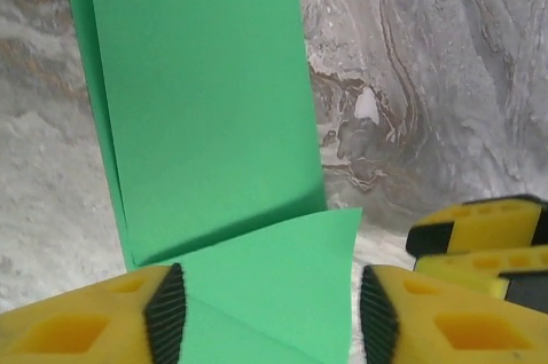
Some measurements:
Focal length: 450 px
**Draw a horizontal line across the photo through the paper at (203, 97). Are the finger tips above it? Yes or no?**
no

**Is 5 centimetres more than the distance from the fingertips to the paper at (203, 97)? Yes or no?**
no

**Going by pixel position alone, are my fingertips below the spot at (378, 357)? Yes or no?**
no

